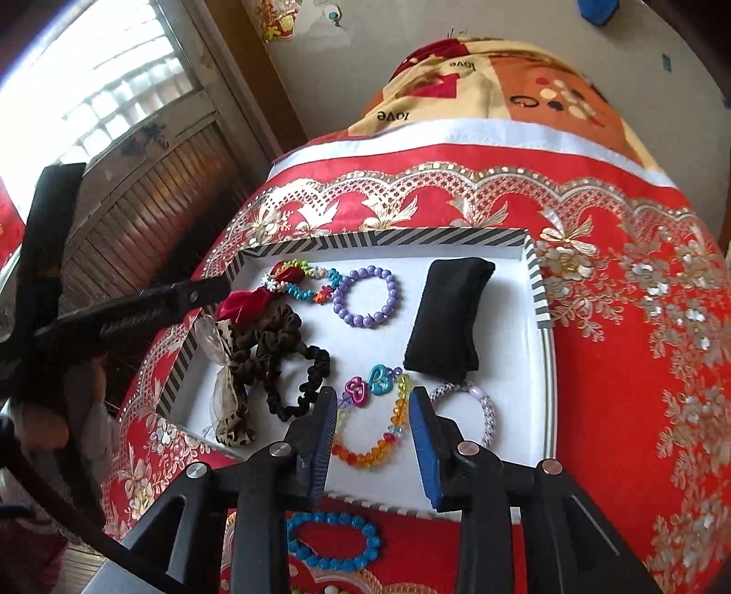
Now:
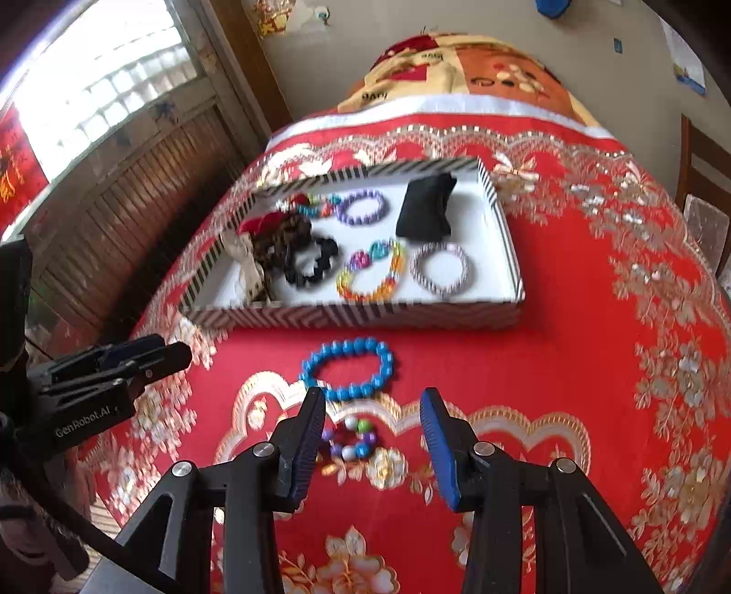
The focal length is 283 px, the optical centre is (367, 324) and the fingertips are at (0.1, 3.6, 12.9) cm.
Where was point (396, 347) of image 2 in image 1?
[387, 526]
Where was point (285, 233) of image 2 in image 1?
[268, 334]
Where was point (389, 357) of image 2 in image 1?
[375, 540]
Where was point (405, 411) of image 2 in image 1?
[387, 589]
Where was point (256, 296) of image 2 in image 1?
[233, 426]
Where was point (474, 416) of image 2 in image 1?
out of view
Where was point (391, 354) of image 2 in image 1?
[379, 536]
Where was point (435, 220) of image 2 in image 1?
[458, 347]
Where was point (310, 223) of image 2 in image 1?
[299, 318]
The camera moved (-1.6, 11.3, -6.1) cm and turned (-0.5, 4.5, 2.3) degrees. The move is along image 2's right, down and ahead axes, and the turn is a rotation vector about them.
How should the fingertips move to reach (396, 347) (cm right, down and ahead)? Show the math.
In image 1: (387, 526)
Lens distortion: too large to triangulate
Estimated depth ≈ 21.4 cm
Right of the camera = (x − centre x) × depth / focal length = (396 − 367) × 21.4 / 283 = 2.2 cm
Down from the camera = (y − centre y) × depth / focal length = (347 − 324) × 21.4 / 283 = 1.7 cm
Offset = (right, down, depth) − fingertips = (2.2, 1.7, 21.4) − (0.1, 3.6, 12.9) = (2.1, -1.9, 8.5) cm
Is that point where the fingertips would close? no
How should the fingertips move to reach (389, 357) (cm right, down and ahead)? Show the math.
In image 1: (375, 540)
Lens distortion: too large to triangulate
Estimated depth ≈ 20.3 cm
Right of the camera = (x − centre x) × depth / focal length = (389 − 367) × 20.3 / 283 = 1.6 cm
Down from the camera = (y − centre y) × depth / focal length = (357 − 324) × 20.3 / 283 = 2.4 cm
Offset = (right, down, depth) − fingertips = (1.6, 2.4, 20.3) − (0.1, 3.6, 12.9) = (1.5, -1.2, 7.4) cm
Is that point where the fingertips would close? no
